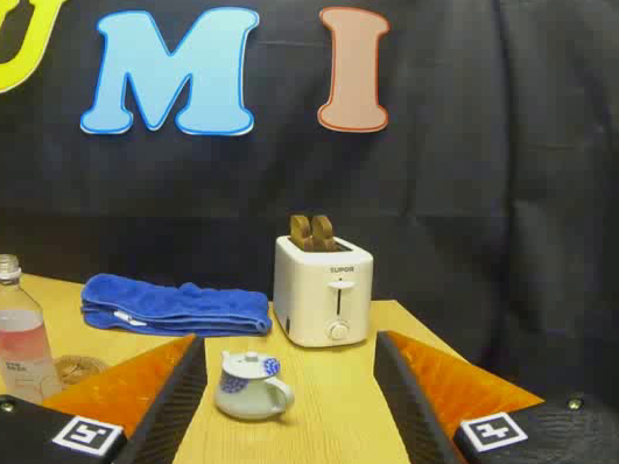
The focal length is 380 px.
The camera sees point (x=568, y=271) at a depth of 0.55 m.
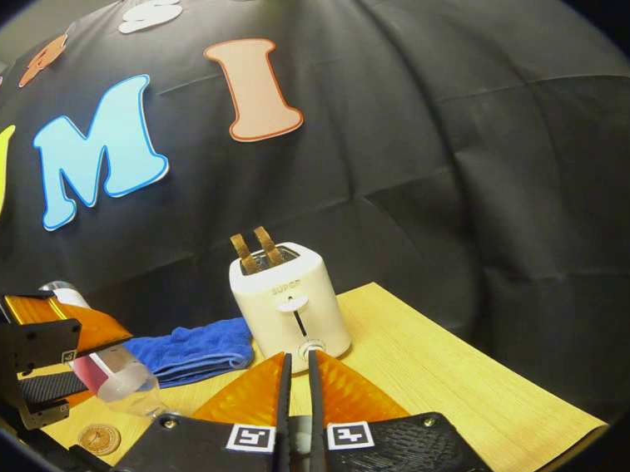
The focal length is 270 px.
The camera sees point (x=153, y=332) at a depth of 0.47 m.
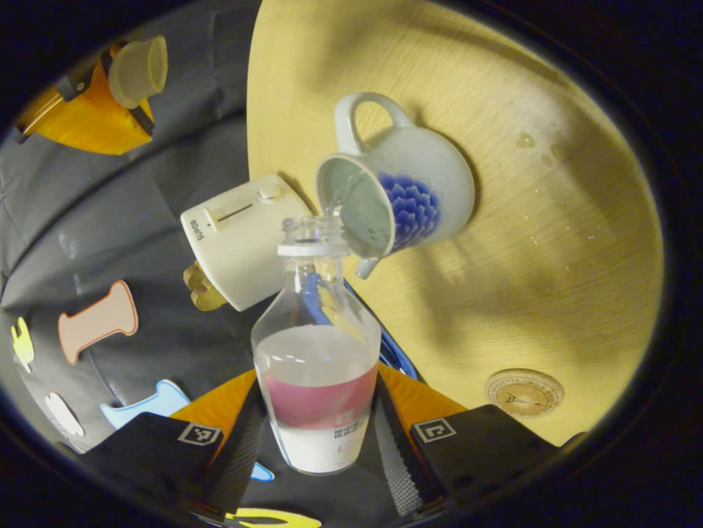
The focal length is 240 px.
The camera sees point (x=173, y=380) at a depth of 0.26 m.
